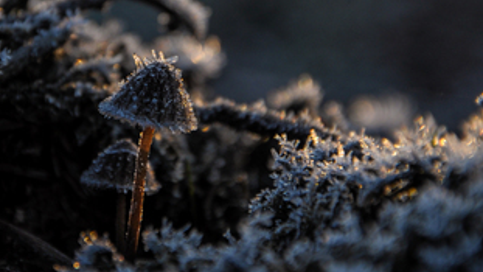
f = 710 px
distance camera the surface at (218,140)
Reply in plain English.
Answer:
The distance from the camera to the surface at (218,140) is 4.4 inches.
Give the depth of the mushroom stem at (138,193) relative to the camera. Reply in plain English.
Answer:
The photo places the mushroom stem at (138,193) at a depth of 3.4 inches.
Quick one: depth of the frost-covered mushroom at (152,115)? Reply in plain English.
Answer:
In this image, the depth of the frost-covered mushroom at (152,115) is roughly 3.4 inches.
